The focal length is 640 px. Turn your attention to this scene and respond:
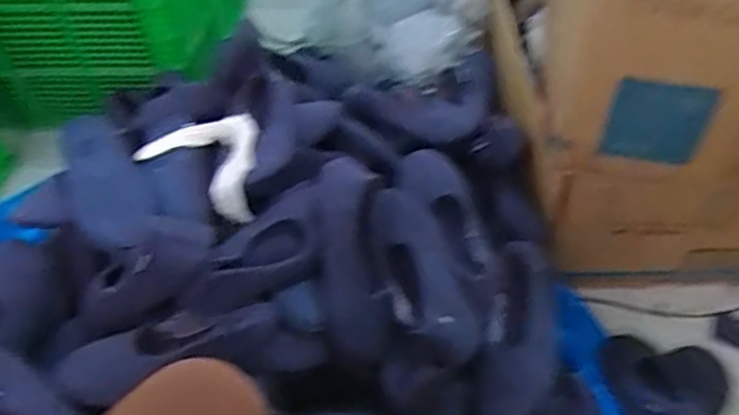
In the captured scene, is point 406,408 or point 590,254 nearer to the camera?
point 406,408

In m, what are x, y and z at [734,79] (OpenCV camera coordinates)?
(0.404, -0.142, 0.709)

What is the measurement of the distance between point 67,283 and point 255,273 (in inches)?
10.34

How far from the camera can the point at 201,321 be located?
2.654 ft

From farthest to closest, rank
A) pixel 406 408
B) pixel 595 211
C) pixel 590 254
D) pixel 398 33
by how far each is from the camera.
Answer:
pixel 398 33, pixel 590 254, pixel 595 211, pixel 406 408

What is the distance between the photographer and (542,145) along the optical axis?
86.1 cm

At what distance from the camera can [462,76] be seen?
122.0 cm

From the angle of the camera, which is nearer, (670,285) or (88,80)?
(670,285)

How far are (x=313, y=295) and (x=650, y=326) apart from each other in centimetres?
56.2

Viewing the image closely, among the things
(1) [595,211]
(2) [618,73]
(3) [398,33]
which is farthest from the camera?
(3) [398,33]

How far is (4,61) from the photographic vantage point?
1.37 metres

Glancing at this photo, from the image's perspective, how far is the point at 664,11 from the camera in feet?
2.20

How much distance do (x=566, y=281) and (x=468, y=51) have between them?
1.740 feet

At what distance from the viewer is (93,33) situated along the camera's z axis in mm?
1353

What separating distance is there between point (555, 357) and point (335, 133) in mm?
454

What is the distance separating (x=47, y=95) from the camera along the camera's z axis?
1.44 m

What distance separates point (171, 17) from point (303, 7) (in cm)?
51.4

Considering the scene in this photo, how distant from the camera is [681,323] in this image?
1022 millimetres

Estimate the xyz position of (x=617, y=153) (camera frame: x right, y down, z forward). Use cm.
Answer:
(31.6, -6.9, 81.6)

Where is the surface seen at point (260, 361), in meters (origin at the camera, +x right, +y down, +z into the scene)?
(-0.139, 0.196, 0.814)

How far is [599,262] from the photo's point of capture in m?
1.04

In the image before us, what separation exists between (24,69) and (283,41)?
58.5cm

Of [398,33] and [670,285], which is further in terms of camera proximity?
[398,33]
